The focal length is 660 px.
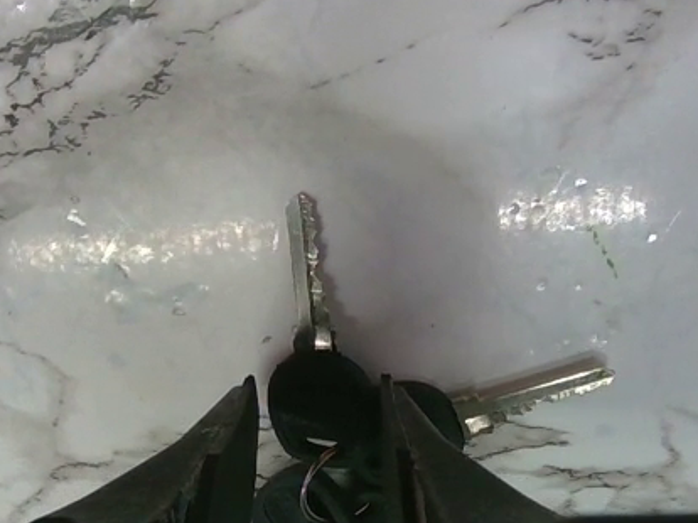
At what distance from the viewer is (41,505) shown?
182mm

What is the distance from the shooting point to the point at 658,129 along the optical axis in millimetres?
126

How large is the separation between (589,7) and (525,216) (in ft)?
0.129

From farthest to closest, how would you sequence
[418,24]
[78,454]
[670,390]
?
1. [78,454]
2. [670,390]
3. [418,24]

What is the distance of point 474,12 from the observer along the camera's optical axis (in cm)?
12.2

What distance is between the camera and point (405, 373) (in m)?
0.153

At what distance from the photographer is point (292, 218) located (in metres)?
0.140

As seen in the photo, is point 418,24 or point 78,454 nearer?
point 418,24

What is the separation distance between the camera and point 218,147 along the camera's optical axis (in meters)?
0.136

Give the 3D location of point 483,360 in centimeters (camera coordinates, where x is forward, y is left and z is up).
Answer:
(14.9, -3.0, -2.2)

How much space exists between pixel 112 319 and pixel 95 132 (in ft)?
0.144

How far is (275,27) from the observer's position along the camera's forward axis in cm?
12.6

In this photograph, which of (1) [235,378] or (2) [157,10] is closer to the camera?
(2) [157,10]

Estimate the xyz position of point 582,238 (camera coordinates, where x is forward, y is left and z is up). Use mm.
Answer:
(136, -48, 4)

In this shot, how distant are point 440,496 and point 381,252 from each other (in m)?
0.067

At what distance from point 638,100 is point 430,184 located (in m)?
0.041

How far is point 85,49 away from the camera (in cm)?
13.1

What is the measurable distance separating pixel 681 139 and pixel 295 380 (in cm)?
9.2

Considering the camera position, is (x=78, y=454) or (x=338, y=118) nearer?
(x=338, y=118)

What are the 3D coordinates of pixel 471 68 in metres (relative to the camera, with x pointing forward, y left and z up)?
(0.125, -0.023, 0.035)

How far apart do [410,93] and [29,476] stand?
14.4 centimetres

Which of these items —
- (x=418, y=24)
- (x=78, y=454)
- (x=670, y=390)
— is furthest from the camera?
(x=78, y=454)

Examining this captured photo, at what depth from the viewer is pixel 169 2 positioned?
0.413 ft
